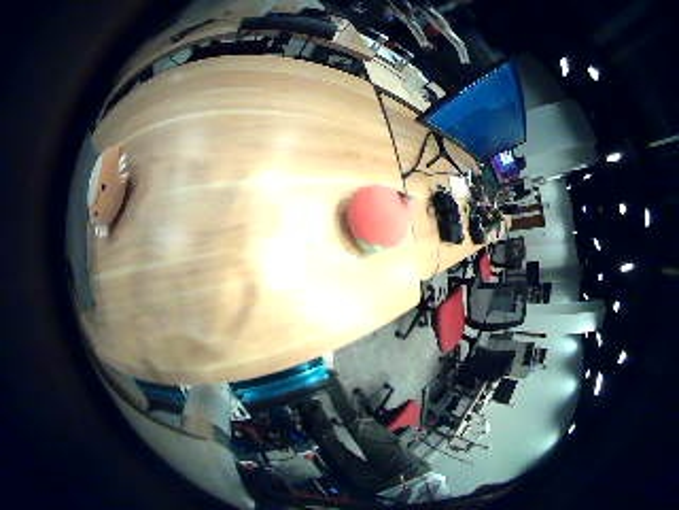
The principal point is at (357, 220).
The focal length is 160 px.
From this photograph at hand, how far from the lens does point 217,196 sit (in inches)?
7.61

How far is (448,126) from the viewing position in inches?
17.38

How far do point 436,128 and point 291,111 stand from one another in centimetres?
46.3

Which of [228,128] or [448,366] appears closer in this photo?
[228,128]

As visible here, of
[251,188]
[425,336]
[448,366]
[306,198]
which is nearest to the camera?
[251,188]

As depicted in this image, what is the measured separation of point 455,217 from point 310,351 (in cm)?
63.4

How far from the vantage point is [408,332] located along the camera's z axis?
1242mm

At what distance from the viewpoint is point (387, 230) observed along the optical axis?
258mm

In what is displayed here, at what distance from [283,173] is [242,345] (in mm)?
298

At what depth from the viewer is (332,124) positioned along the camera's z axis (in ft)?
1.052

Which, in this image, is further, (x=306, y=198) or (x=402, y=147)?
(x=402, y=147)

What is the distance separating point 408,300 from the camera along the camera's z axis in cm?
38.2

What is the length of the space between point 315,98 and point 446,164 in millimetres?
722

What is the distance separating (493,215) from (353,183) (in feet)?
3.428

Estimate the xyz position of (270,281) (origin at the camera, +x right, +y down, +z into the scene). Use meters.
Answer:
(-0.133, 0.074, 0.226)

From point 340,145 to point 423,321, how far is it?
1.768m

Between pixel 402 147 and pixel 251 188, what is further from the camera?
pixel 402 147

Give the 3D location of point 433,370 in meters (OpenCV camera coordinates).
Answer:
(1.077, 1.870, 1.583)

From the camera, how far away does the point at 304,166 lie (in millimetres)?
277

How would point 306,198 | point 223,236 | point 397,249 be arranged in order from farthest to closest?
point 397,249 → point 306,198 → point 223,236

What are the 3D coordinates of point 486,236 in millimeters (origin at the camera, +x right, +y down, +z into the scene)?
(883, 18, 872)

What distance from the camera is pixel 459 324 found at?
105.5 centimetres

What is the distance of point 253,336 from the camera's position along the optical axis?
0.196 metres
